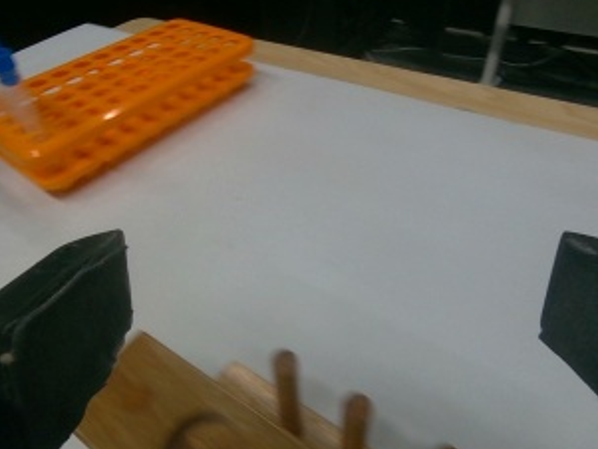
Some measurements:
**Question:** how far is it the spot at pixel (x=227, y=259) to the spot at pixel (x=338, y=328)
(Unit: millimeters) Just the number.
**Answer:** 88

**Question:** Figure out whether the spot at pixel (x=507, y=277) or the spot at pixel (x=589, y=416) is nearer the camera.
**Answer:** spot at pixel (x=589, y=416)

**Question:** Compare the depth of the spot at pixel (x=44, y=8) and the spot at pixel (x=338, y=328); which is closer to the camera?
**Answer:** spot at pixel (x=338, y=328)

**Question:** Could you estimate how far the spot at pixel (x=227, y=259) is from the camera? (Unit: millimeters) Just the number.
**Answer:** 283

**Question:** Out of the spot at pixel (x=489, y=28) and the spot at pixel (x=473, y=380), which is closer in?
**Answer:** spot at pixel (x=473, y=380)

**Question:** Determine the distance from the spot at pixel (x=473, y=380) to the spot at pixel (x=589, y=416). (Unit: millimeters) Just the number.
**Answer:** 51

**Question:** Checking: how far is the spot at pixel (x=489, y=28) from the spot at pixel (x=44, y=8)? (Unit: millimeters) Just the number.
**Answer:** 1736

